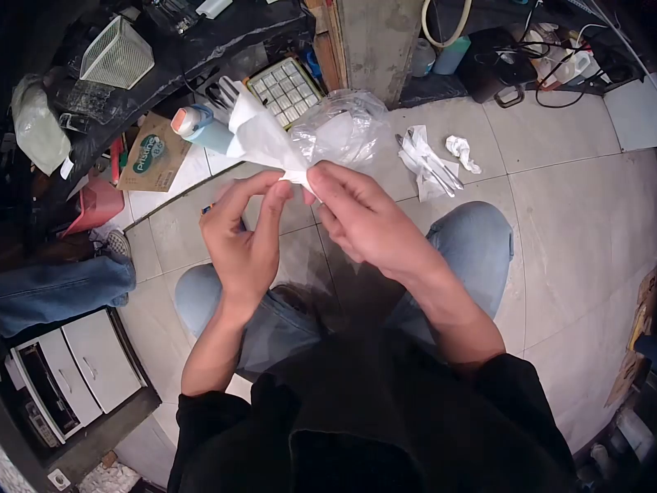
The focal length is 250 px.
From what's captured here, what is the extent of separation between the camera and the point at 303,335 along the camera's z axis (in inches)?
16.20

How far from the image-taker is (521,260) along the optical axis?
24.96 inches

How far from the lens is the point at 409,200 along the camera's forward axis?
65.3 cm

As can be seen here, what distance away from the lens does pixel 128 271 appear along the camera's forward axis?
2.554 feet

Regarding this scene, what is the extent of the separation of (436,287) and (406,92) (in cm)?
61.0

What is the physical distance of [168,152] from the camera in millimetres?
610

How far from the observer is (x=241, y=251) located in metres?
0.193

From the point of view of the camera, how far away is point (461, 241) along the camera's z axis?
0.893ft

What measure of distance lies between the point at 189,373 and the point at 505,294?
0.838m

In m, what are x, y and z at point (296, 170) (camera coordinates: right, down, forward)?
(-0.025, -0.061, 0.195)

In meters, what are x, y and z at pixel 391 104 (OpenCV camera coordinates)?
(0.176, -0.388, 0.598)

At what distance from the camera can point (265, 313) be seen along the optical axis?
0.356m

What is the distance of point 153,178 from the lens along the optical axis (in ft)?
2.000

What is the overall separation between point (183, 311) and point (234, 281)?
0.178m

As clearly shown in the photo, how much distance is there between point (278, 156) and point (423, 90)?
634mm

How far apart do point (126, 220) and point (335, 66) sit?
941 millimetres

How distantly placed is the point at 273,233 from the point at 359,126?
0.420 metres

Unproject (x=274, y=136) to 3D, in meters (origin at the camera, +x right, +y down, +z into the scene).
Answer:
(-0.040, -0.083, 0.176)
